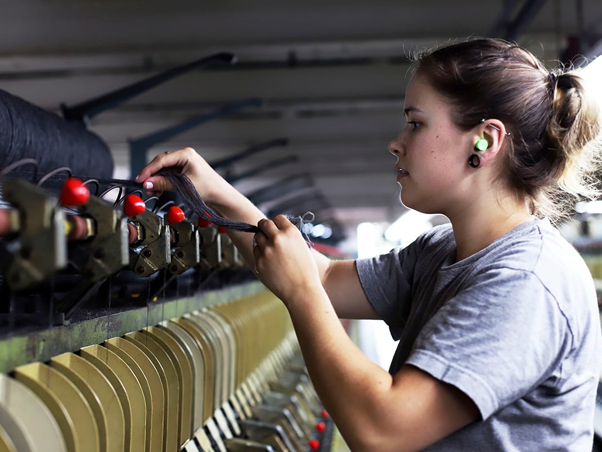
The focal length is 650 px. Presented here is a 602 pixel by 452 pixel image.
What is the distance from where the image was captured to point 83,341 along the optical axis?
1219mm

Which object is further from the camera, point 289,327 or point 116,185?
point 289,327

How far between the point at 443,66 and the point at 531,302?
0.53m

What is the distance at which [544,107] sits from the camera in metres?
1.34

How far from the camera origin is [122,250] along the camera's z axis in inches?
41.9

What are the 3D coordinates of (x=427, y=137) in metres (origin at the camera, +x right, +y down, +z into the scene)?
(0.25, -0.18, 1.29)

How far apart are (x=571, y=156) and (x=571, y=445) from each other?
60cm

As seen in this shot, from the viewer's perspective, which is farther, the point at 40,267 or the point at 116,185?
the point at 116,185

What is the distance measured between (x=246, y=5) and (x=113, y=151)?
148 inches

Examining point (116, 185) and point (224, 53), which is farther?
point (224, 53)

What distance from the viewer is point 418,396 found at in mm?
1024

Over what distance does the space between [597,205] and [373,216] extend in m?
10.4

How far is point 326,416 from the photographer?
12.4ft

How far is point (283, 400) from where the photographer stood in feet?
10.0

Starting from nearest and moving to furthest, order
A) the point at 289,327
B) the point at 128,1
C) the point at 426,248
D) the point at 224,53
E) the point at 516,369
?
the point at 516,369 → the point at 426,248 → the point at 224,53 → the point at 128,1 → the point at 289,327

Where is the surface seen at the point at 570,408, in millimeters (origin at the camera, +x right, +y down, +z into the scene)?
(483, 327, 1162)

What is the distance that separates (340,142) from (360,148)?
503 millimetres

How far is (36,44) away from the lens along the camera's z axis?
11.1 ft

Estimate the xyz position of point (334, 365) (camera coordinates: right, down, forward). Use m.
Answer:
(0.06, 0.23, 1.07)

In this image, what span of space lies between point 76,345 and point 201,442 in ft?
2.42

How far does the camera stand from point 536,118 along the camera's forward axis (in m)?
1.34

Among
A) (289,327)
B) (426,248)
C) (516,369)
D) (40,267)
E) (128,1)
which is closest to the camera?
(40,267)

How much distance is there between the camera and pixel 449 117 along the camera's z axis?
1.29 metres
